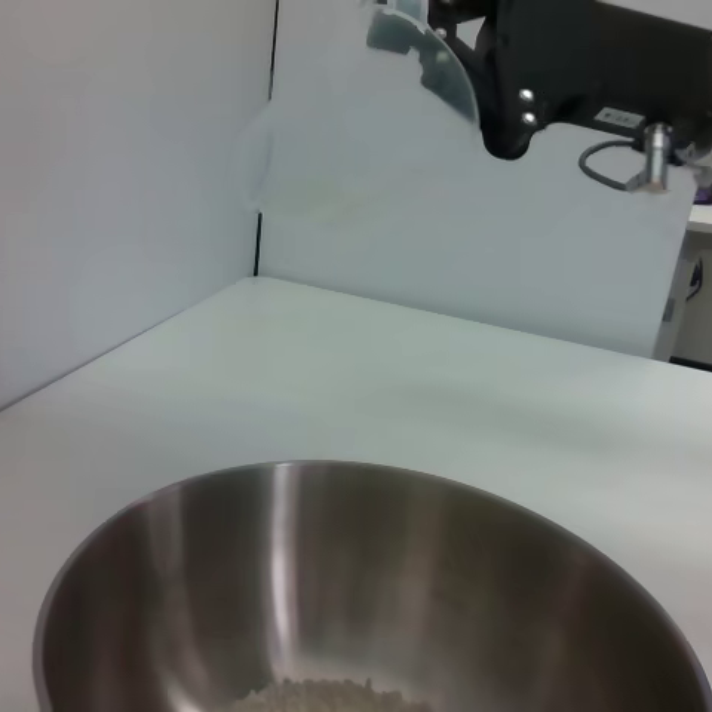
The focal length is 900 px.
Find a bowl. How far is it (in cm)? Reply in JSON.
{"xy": [245, 579], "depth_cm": 38.9}
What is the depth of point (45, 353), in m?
0.646
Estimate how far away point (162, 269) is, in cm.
77.2
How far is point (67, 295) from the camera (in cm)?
65.4
